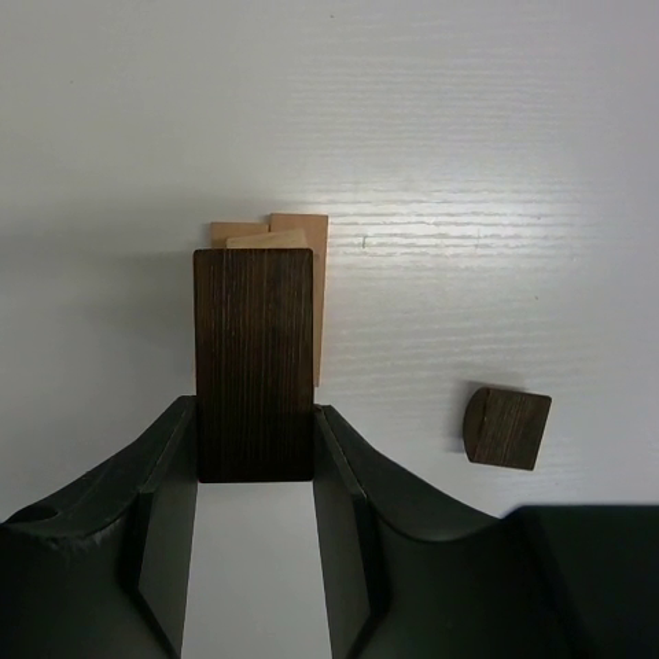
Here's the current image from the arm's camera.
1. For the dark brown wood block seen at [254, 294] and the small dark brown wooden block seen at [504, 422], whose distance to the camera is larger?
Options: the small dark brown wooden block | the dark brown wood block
the small dark brown wooden block
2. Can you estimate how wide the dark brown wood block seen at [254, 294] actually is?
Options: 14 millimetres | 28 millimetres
28 millimetres
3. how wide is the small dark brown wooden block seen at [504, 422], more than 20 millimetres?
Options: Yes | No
Yes
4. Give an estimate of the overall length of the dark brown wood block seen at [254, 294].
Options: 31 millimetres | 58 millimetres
58 millimetres
